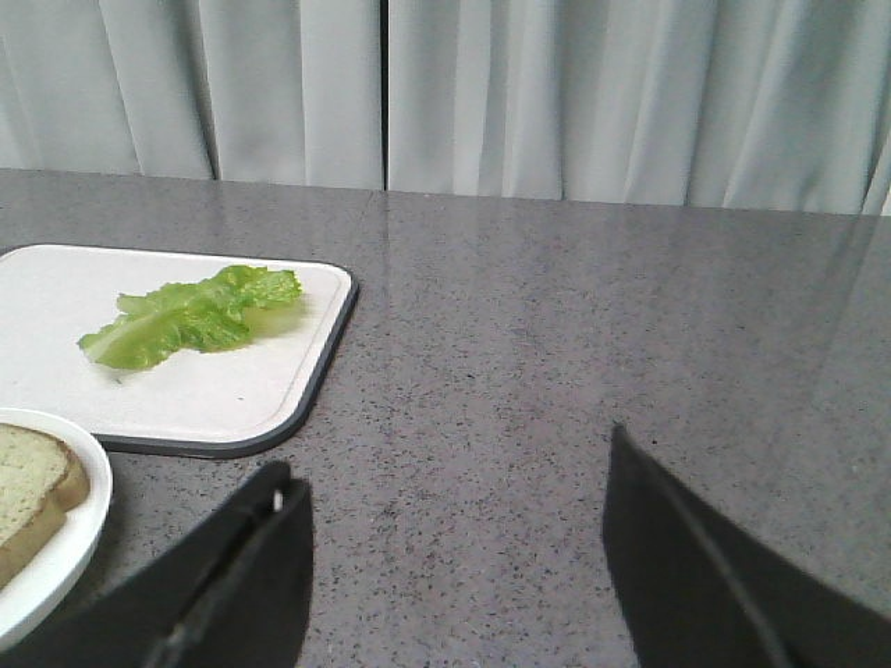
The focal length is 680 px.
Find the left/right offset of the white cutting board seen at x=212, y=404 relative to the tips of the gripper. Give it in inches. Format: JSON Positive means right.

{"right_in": -5.8}

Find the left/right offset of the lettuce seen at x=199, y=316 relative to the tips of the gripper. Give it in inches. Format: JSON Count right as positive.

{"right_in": -7.0}

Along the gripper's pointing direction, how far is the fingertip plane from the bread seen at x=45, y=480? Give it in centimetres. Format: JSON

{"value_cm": 19.6}

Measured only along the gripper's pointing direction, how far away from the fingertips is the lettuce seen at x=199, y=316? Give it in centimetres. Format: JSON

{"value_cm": 36.0}

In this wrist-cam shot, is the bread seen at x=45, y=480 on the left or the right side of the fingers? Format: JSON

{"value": "left"}

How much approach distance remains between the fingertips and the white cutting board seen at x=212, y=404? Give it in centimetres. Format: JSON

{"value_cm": 28.5}

